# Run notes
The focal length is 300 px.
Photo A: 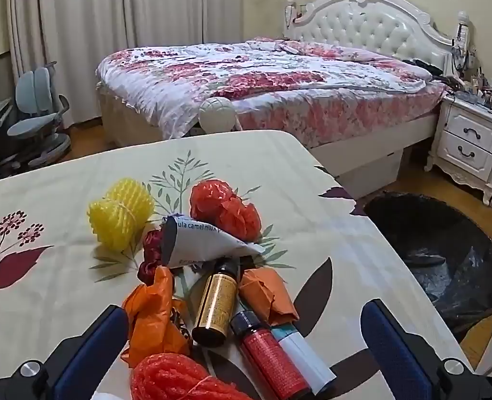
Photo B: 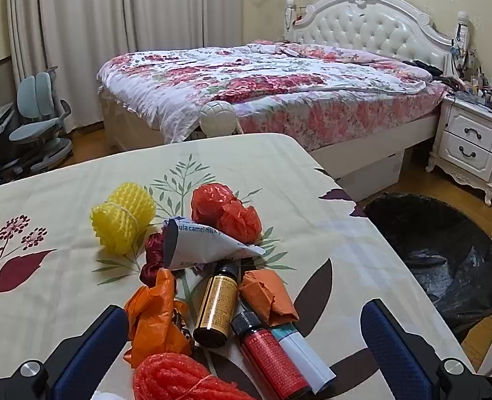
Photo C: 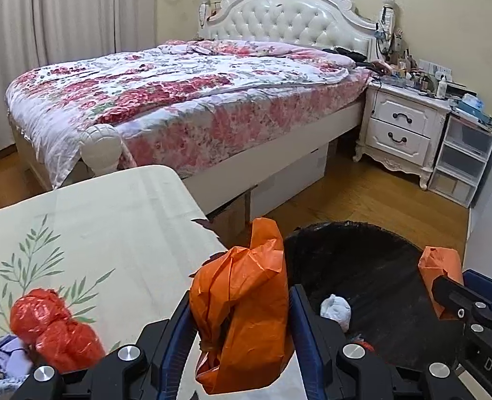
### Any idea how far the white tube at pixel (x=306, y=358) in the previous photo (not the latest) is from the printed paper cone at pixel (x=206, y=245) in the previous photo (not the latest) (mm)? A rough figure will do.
Approximately 111 mm

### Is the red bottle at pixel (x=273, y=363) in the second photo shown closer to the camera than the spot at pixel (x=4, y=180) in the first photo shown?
Yes

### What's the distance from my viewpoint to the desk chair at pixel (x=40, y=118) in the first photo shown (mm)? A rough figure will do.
Approximately 1918 mm

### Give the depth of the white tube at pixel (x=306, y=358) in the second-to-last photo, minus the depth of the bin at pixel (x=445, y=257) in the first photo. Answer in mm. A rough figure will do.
-265 mm

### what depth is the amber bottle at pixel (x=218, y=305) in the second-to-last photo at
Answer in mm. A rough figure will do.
Approximately 193 mm

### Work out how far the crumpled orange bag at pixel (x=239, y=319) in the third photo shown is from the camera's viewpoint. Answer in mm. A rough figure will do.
Approximately 94 mm

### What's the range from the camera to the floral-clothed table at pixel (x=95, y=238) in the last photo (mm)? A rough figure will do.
Approximately 277 mm

